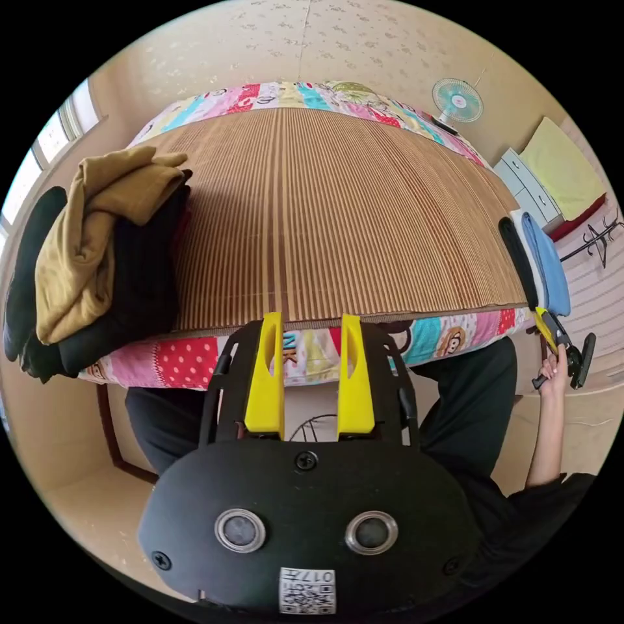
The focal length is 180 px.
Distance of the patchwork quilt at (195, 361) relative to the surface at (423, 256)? 37 centimetres
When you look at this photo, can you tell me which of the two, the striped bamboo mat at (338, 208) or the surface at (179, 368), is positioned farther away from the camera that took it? the striped bamboo mat at (338, 208)
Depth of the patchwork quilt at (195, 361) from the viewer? 20 centimetres
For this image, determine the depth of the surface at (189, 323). 20 centimetres
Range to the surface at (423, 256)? 26 centimetres
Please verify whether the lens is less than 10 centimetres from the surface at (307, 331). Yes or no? no
